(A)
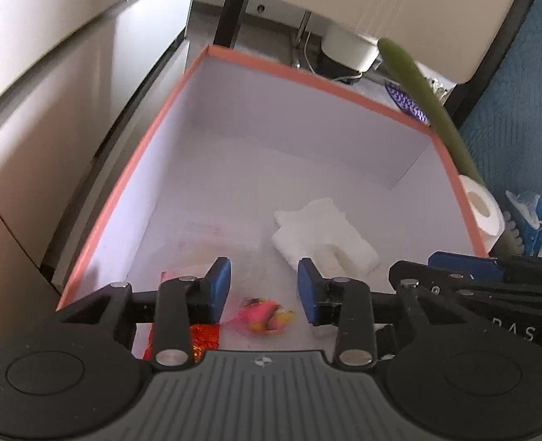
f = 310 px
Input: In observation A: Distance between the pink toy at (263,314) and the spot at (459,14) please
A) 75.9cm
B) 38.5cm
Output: B)
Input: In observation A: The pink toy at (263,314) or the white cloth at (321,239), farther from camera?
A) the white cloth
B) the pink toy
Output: A)
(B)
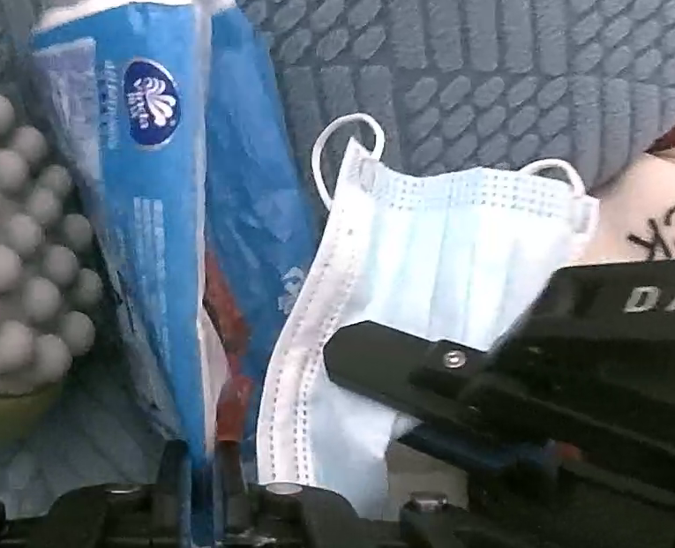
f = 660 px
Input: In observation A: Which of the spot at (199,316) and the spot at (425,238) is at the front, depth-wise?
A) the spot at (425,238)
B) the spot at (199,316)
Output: B)
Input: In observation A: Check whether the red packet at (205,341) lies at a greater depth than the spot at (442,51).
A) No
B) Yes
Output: A)
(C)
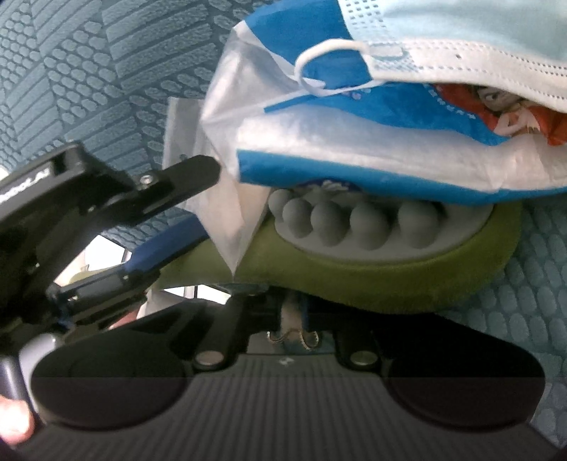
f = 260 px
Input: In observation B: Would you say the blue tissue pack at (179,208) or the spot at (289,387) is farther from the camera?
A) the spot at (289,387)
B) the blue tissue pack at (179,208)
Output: A)
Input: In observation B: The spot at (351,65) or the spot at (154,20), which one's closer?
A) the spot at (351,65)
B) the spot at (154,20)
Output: B)
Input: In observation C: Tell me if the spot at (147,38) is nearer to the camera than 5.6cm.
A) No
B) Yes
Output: A)
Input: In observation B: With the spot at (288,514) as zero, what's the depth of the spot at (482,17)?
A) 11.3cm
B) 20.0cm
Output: A)
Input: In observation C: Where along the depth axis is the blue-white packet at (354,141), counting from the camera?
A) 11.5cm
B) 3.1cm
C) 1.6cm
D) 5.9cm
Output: D)
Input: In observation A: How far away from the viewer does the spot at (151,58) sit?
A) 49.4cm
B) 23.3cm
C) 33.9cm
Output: A)
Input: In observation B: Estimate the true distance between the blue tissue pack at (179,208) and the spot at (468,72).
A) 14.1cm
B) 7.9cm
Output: A)
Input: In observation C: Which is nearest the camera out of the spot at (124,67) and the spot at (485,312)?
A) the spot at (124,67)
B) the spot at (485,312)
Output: B)
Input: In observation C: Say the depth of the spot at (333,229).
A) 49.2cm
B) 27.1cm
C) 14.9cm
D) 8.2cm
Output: D)
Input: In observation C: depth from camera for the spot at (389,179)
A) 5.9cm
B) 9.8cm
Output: A)
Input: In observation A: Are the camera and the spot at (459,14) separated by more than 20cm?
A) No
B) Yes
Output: B)
